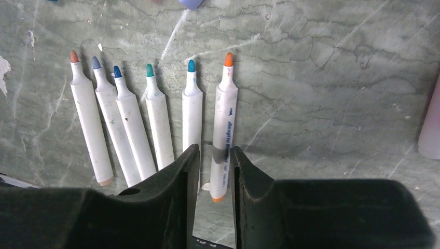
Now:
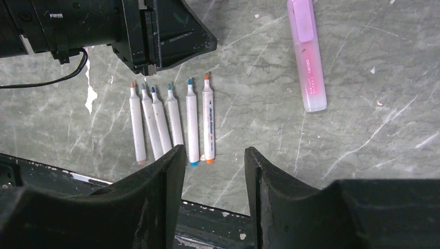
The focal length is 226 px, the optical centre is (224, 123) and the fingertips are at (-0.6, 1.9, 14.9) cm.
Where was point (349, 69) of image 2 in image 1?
out of view
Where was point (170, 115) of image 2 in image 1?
[151, 121]
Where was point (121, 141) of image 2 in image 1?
[69, 146]
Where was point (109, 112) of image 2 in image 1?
[41, 99]
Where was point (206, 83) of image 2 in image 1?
[227, 74]
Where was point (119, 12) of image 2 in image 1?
out of view
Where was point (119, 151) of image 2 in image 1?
[69, 158]
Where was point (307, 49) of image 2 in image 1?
out of view
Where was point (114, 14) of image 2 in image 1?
out of view
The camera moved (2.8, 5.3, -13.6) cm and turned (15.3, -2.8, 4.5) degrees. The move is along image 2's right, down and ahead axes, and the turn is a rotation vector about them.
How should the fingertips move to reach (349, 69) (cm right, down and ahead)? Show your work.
In image 1: out of view, so can't triangulate
Estimated depth ≈ 23.6 cm
Right of the camera ≈ 13.3 cm
Down from the camera ≈ -5.7 cm
Offset = (right, down, depth) − fingertips = (13.3, -5.7, 23.6) − (-0.6, 1.9, 14.9) = (13.9, -7.6, 8.7) cm
Between the fingers? no
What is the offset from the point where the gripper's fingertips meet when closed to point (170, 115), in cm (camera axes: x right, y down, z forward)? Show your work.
In image 1: (151, 121)
Lens distortion: small
With the camera's turn undone = (151, 121) rotated by (-15.3, 2.8, -4.5) degrees = (163, 188)
Shift in y = 188 − 115 = 73 px
Pixels from centre = 188 − 123 = 65 px
Depth = (focal length × move down − pixels from centre × move ahead) / shift = (226 × 5.3 − 65 × (-13.6)) / 73 = (1197.8 − (-884)) / 73 = 2081.8 / 73 = 28.5 cm
Right of the camera = (x − centre x) × depth / focal length = (170 − 224) × 28.5 / 226 = -6.8 cm
Down from the camera = (y − centre y) × depth / focal length = (115 − 123) × 28.5 / 226 = -1.0 cm
Offset = (right, down, depth) − fingertips = (-6.8, -1.0, 28.5) − (-0.6, 1.9, 14.9) = (-6.2, -2.9, 13.6) cm
Between the fingers? no
